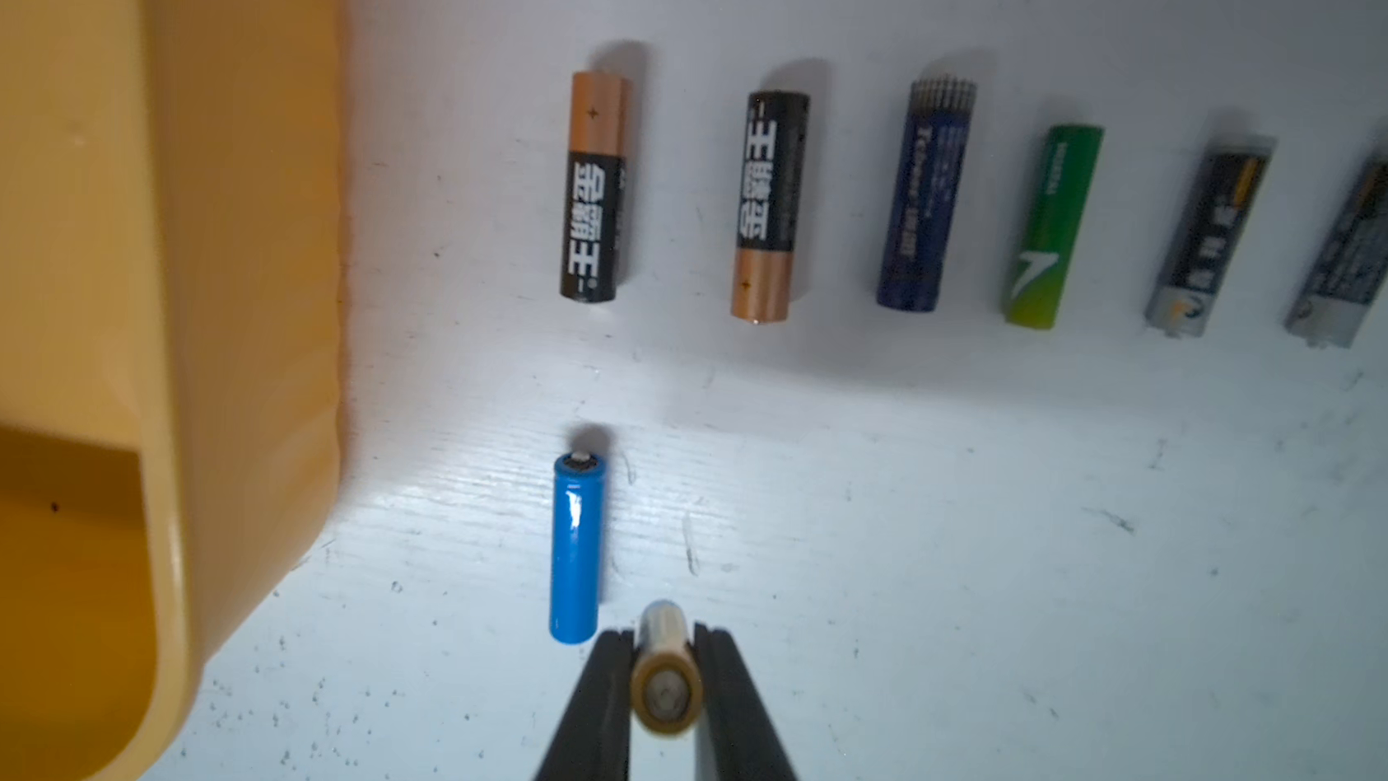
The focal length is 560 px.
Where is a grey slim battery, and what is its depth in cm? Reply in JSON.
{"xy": [1239, 158], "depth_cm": 11.8}
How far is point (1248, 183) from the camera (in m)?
0.118
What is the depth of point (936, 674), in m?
0.160
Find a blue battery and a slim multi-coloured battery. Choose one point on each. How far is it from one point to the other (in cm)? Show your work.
Blue battery: at (580, 471), depth ≈ 14.3 cm
Slim multi-coloured battery: at (943, 96), depth ≈ 11.6 cm
Offset across the image ≈ 11.2 cm
Depth offset = 14.3 − 11.6 = 2.7 cm
Distance = √(offset across the image² + depth offset²) = √(11.2² + 2.7²) = 11.5 cm
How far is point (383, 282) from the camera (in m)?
0.145
